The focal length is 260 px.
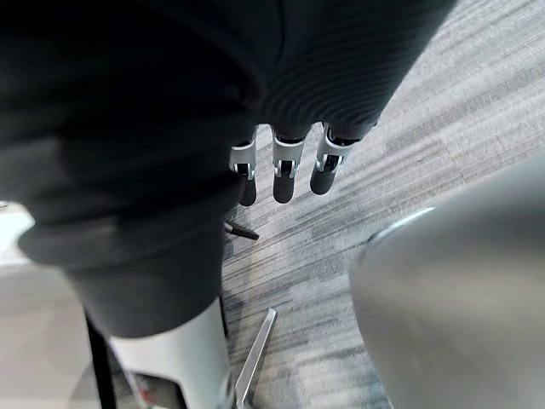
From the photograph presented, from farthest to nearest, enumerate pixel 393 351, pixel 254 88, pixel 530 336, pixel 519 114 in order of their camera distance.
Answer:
pixel 519 114, pixel 393 351, pixel 530 336, pixel 254 88

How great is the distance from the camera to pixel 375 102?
7.4 cm

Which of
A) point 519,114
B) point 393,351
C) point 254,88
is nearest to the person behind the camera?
point 254,88

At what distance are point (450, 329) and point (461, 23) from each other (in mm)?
687

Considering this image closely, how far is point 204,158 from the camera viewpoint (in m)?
0.05

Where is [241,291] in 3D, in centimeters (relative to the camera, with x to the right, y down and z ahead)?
(-6.5, 20.8, 69.9)

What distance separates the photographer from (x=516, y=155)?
470 millimetres

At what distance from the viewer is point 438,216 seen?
163mm

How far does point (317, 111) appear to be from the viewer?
0.07 m

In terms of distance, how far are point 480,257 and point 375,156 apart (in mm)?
492

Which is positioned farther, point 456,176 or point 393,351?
point 456,176

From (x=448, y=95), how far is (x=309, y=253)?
44.5 centimetres

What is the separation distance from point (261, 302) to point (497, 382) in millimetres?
589

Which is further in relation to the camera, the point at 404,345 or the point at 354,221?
the point at 354,221

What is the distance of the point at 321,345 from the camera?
59.0 cm

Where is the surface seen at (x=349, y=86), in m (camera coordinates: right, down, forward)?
(0.021, -0.032, 0.064)

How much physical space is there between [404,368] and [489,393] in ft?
0.12

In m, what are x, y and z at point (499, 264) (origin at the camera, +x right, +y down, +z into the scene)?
(0.118, 0.025, 0.128)

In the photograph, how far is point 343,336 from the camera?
22.47 inches

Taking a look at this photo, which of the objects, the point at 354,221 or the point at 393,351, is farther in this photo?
the point at 354,221

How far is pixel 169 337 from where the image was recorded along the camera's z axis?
6.3cm

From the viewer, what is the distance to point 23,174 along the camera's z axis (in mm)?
42

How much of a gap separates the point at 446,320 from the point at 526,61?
63.7 cm
